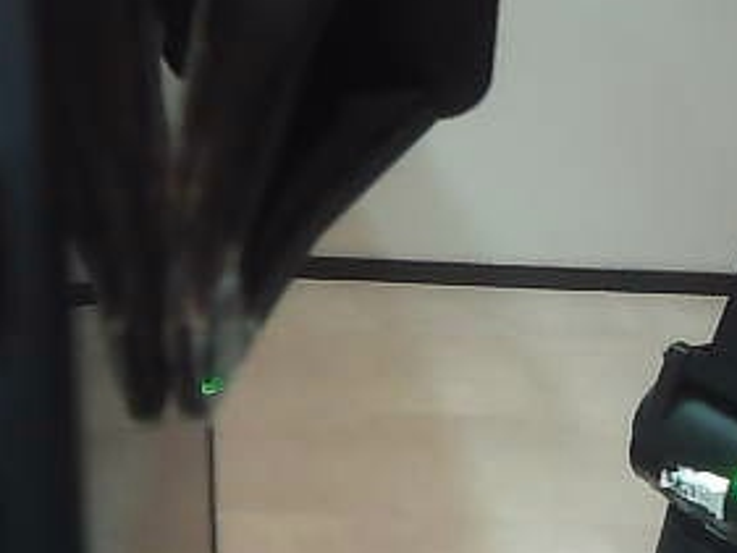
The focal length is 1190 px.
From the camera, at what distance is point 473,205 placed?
2.428 m

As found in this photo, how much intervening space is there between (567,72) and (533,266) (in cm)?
40.9

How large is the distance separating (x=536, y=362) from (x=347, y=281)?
448 millimetres

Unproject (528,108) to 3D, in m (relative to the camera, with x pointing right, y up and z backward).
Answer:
(0.300, 0.316, -2.335)

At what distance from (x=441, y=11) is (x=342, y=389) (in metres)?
1.989

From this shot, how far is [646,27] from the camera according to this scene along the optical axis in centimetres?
227.0

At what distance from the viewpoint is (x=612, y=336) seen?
2.429m

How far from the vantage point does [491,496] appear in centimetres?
189.3

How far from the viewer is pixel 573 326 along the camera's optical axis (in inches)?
96.30

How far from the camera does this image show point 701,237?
2.493m

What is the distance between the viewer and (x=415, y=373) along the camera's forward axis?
220.9 cm

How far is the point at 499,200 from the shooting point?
2.424 m

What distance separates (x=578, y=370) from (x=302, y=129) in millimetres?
2187

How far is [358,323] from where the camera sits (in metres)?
2.353

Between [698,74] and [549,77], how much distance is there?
274 mm

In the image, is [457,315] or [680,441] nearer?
[680,441]

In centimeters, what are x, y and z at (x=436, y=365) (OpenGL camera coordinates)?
(12.7, -16.8, -224.9)

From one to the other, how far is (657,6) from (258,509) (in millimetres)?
1177

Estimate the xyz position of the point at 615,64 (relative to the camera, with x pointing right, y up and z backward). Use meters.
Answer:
(0.450, 0.389, -2.299)
